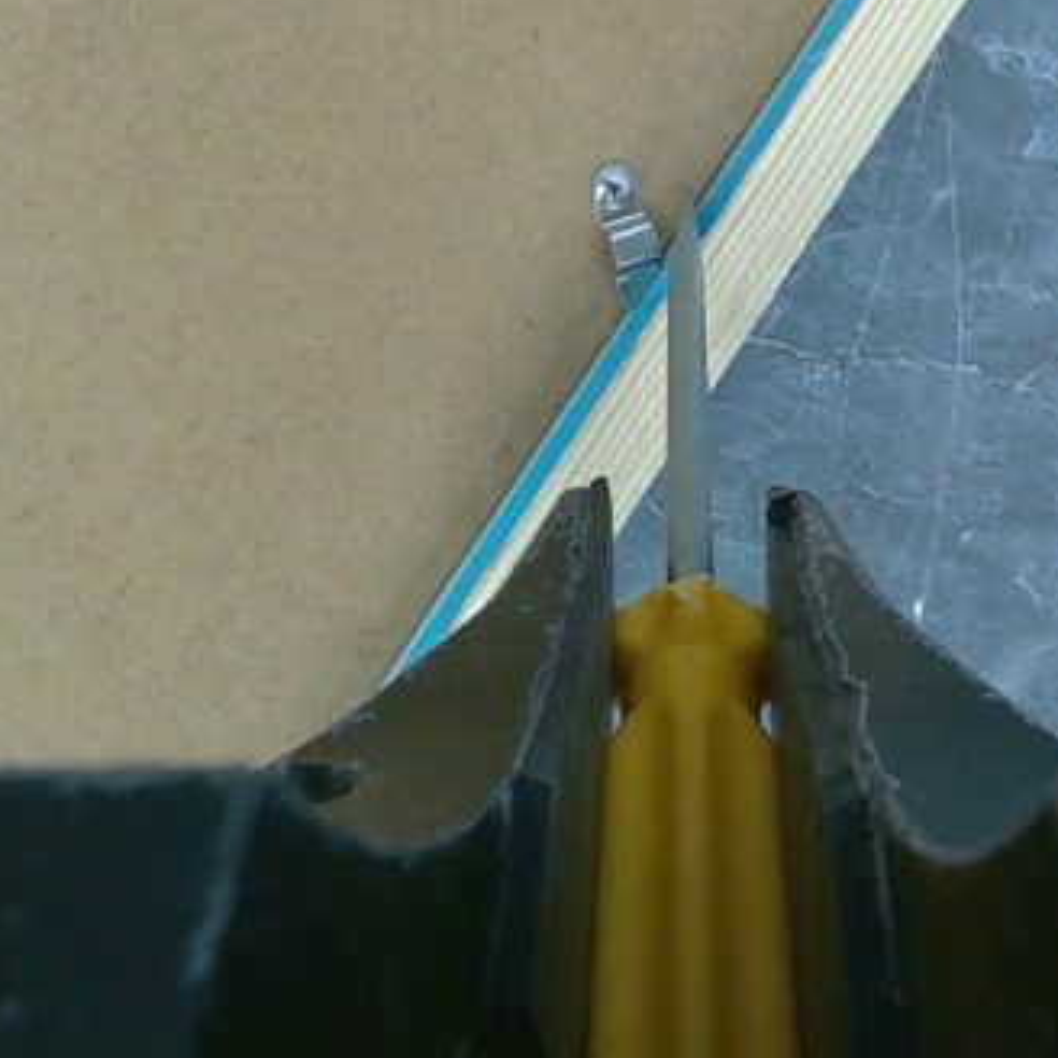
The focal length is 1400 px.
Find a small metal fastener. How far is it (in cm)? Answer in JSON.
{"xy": [630, 230], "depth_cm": 21.5}
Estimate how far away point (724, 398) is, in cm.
23.9
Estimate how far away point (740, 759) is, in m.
0.079
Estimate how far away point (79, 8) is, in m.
0.179
